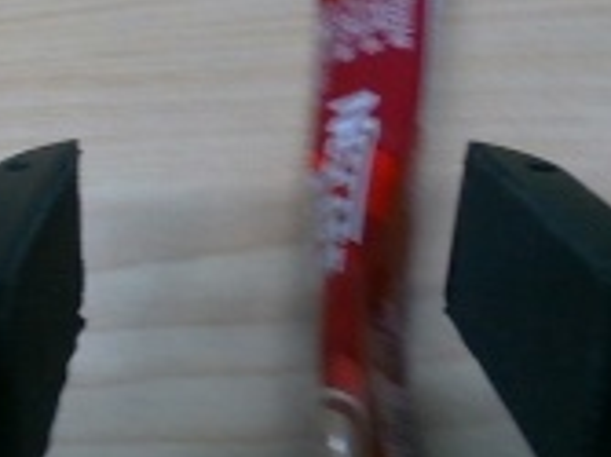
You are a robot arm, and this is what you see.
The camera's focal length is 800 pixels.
In terms of distance to the camera, between point (268,12) and the red snack stick at pixel (364,265) the larger belongs to point (268,12).
The actual distance between point (535,177) and the red snack stick at pixel (364,265) is close to 4 cm.
In camera coordinates, point (184,349) has a depth of 14 cm.
In this image, the depth of point (543,385) is roughly 9 cm.
Measured in 3D, the distance from point (301,129) to point (268,12) is 3 cm.
